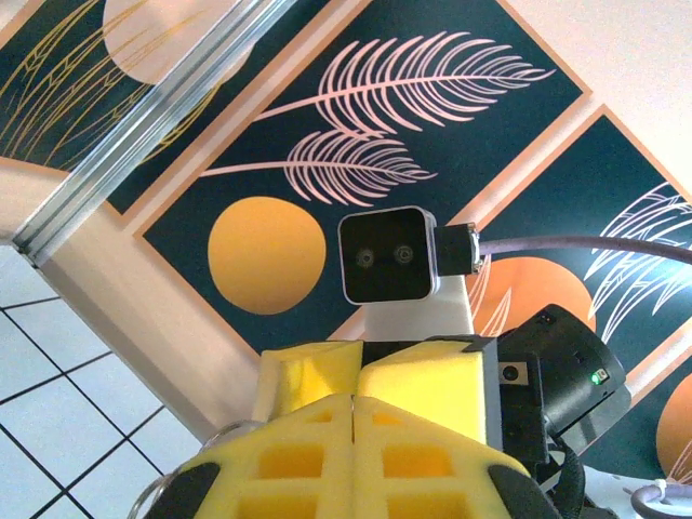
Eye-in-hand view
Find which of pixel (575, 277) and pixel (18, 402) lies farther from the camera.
pixel (575, 277)
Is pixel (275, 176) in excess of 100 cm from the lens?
no
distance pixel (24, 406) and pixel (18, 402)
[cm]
roughly 0.6 cm
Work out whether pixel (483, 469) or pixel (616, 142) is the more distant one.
pixel (616, 142)
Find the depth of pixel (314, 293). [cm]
roughly 64.4 cm
